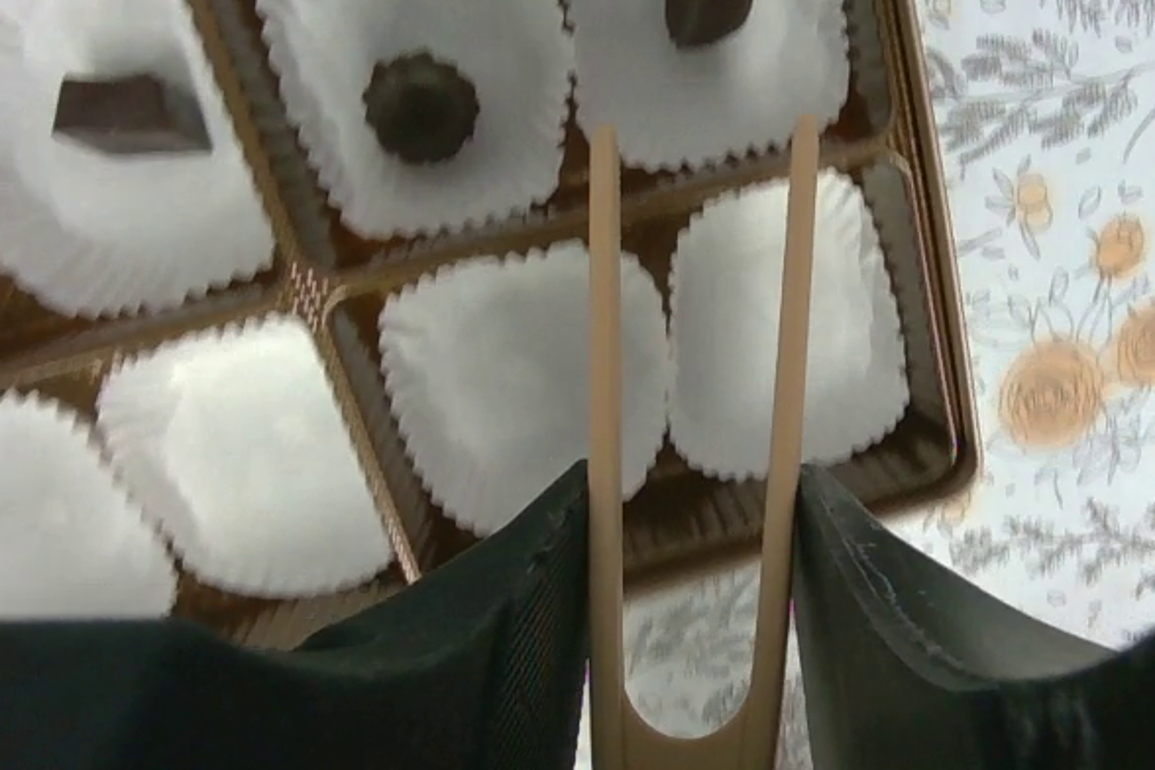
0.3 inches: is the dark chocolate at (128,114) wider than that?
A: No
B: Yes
B
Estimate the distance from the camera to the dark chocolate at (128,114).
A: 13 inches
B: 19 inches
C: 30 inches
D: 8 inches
D
